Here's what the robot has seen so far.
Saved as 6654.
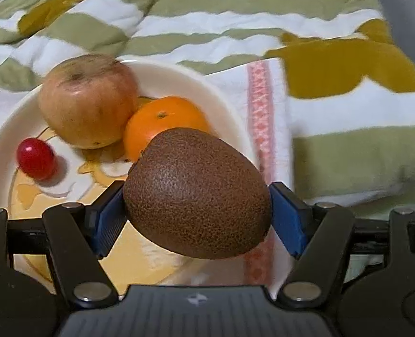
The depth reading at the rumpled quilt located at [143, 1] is 25.9 inches.
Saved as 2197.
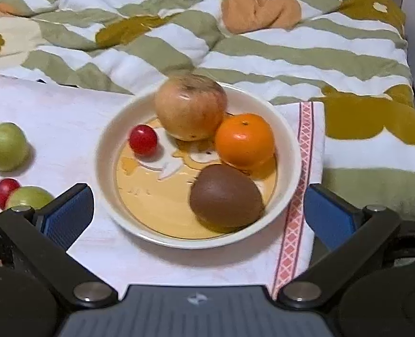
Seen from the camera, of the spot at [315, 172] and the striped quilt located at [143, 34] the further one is the striped quilt located at [143, 34].
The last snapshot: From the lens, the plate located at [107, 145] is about 14.0 inches away.
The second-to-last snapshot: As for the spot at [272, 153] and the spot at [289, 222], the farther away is the spot at [272, 153].
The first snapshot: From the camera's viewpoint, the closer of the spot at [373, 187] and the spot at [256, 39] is the spot at [373, 187].
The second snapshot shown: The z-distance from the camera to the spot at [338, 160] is 19.7 inches.
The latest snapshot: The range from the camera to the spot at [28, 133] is 15.6 inches.
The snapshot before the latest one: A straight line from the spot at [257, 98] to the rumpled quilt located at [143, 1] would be 19.2 inches long.
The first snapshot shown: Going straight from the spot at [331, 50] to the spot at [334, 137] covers 5.0 inches.
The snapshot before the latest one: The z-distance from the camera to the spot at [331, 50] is 17.0 inches.
